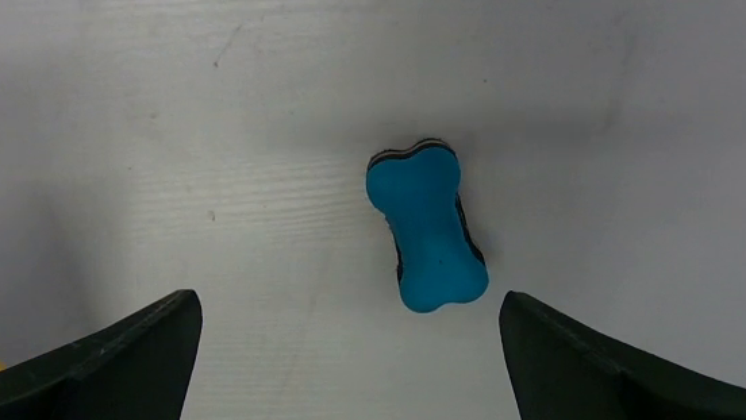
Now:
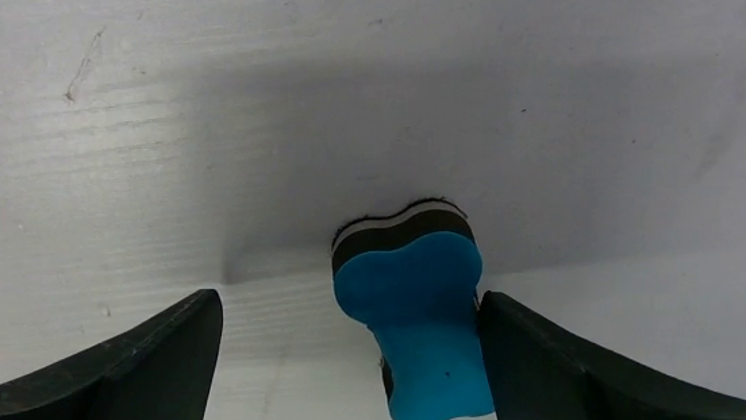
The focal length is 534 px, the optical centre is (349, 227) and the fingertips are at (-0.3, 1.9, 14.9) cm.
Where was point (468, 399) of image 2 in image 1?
[457, 286]
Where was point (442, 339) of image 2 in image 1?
[436, 231]
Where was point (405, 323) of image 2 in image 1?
[411, 215]
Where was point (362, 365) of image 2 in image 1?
[384, 272]
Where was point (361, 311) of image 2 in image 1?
[383, 202]
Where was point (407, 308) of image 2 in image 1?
[413, 203]
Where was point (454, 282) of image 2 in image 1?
[444, 186]
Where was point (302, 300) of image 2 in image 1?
[342, 210]
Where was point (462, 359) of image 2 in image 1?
[451, 250]
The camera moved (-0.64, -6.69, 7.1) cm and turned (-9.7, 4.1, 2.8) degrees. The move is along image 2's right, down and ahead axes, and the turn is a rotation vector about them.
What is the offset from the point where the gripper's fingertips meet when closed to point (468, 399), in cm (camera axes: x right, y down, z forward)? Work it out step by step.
Same point in image 1: (457, 286)
Lens distortion: small
Corrected for the turn = (457, 286) rotated by (9.7, -4.1, -2.8) degrees = (418, 191)
Disparity in y = 191 - 399 = -208 px
Pixels from centre = 191 - 227 = -36 px
Depth = (focal length * move down - pixels from centre * move ahead) / disparity = (534 * (-6.69) - (-36) * 7.1) / (-208) = (-3572.46 - (-255.6)) / (-208) = -3316.86 / (-208) = 15.9 cm
Right of the camera = (x - centre x) * depth / focal length = (468 - 349) * 15.9 / 534 = 3.5 cm
Down from the camera = (y - centre y) * depth / focal length = (399 - 227) * 15.9 / 534 = 5.1 cm
Offset = (right, down, depth) - fingertips = (3.5, 5.1, 15.9) - (-0.3, 1.9, 14.9) = (3.8, 3.2, 1.0) cm
Between the fingers? no
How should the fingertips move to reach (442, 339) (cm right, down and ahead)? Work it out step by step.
Same point in image 1: (436, 231)
Lens distortion: small
Corrected for the turn = (436, 231) rotated by (9.7, -4.1, -2.8) degrees = (396, 137)
Disparity in y = 137 - 339 = -202 px
Pixels from centre = 137 - 227 = -90 px
Depth = (focal length * move down - pixels from centre * move ahead) / disparity = (534 * (-6.69) - (-90) * 7.1) / (-202) = (-3572.46 - (-639)) / (-202) = -2933.46 / (-202) = 14.5 cm
Right of the camera = (x - centre x) * depth / focal length = (442 - 349) * 14.5 / 534 = 2.5 cm
Down from the camera = (y - centre y) * depth / focal length = (339 - 227) * 14.5 / 534 = 3.0 cm
Offset = (right, down, depth) - fingertips = (2.5, 3.0, 14.5) - (-0.3, 1.9, 14.9) = (2.8, 1.1, -0.4) cm
Between the fingers? maybe
